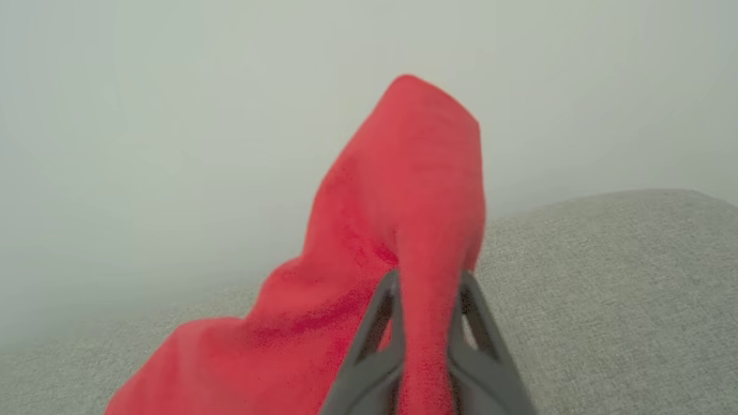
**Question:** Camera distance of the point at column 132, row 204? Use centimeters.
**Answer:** ~40.8 cm

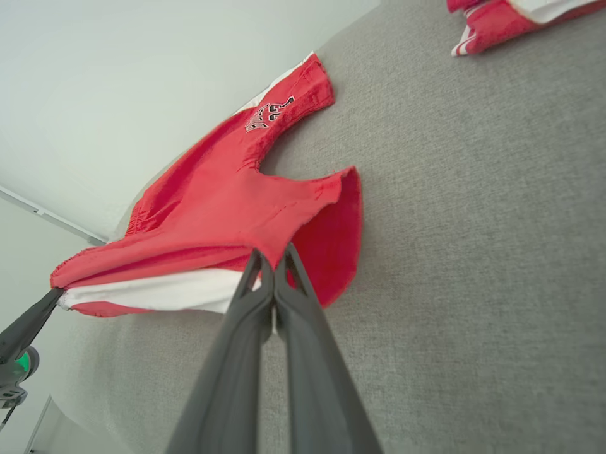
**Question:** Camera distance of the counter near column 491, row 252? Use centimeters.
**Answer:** ~13.7 cm

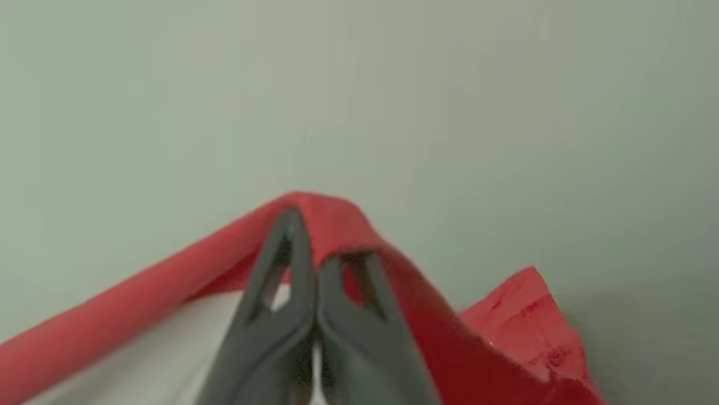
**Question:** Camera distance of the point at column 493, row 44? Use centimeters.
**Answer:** ~42.9 cm

